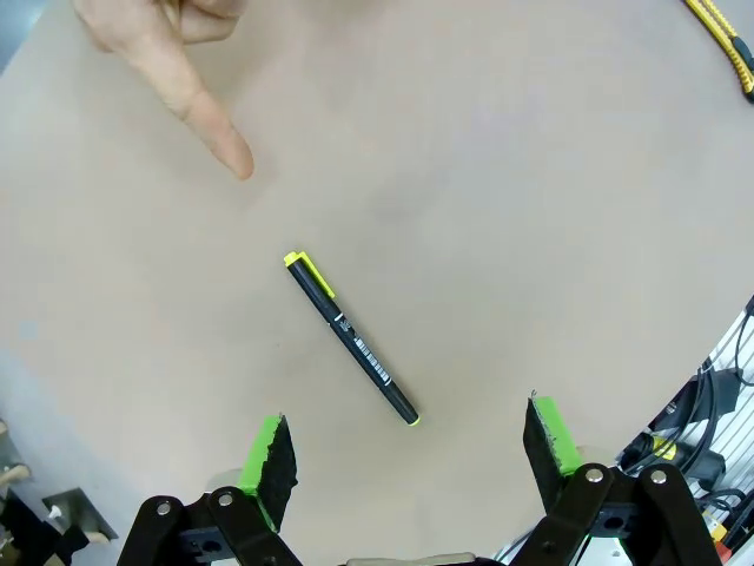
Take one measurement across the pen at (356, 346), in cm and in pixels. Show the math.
Actual span ≈ 13.4 cm
Edges: (290, 252), (413, 425)
Apparent span = √((413 − 290)² + (425 − 252)²) = 212 px
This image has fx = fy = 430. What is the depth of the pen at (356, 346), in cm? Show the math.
Depth = focal length × actual span / apparent span = 430 × 13.4 / 212 = 27.2 cm
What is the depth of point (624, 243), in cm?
24.7
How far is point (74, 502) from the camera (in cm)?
137.2
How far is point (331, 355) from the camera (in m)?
0.266
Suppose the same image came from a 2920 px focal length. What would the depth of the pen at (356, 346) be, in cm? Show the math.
Depth = focal length × actual span / apparent span = 2920 × 13.4 / 212 = 184.6 cm
